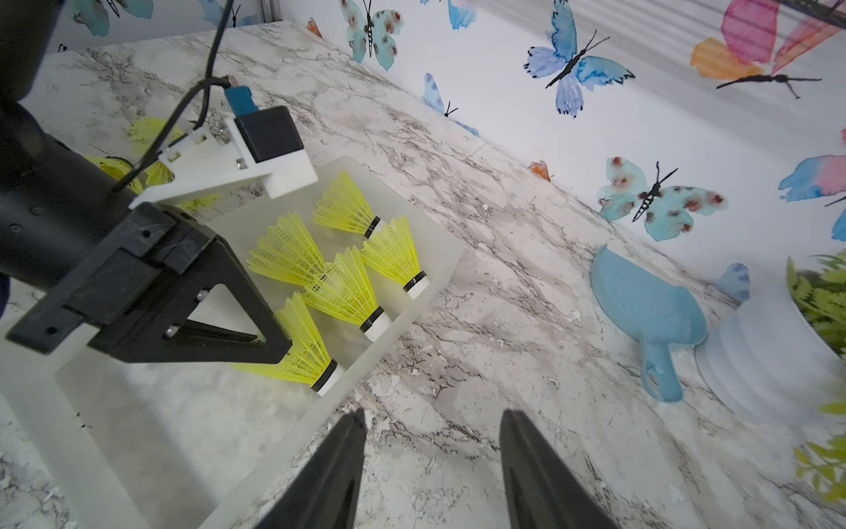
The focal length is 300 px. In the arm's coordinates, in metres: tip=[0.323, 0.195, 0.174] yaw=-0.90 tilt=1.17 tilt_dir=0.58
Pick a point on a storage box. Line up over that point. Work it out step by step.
Storage box: pixel (160, 435)
Where the gripper would land: (377, 485)
Gap right in the picture: about -0.152 m
Gap up in the picture: about 0.022 m
Picture right, in the arm's axes = (cos(yaw), sin(yaw)) = (cos(-0.90), sin(-0.90)) = (0.622, -0.783)
Picture up, in the arm's axes = (-sin(yaw), cos(yaw)) = (0.783, 0.622)
Move = gap right * picture right + gap up * picture up = -0.152 * (0.622, -0.783) + 0.022 * (0.783, 0.622) = (-0.077, 0.133) m
Goal = tip + move = (0.323, 0.195) + (-0.077, 0.133) = (0.246, 0.328) m
Length of the move = sqrt((-0.077)^2 + 0.133^2) = 0.154 m
Lined up to begin with (within 0.02 m)? 0.154 >= 0.02, so no
